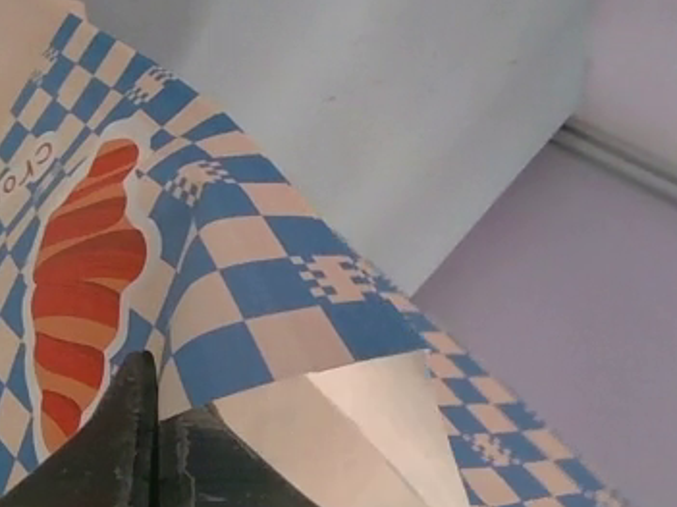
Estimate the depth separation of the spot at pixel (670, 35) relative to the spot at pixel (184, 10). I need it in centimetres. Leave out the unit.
39.3
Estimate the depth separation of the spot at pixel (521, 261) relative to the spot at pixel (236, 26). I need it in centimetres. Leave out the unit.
51.9
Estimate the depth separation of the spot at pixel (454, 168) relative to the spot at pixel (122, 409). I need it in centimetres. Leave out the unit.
68.4
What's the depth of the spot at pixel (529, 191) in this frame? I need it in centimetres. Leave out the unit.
100.6
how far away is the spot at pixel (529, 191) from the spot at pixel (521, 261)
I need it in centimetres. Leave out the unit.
8.8
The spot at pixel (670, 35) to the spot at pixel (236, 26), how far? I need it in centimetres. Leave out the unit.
49.6
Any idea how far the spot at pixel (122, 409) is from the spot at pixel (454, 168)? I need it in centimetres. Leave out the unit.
70.3
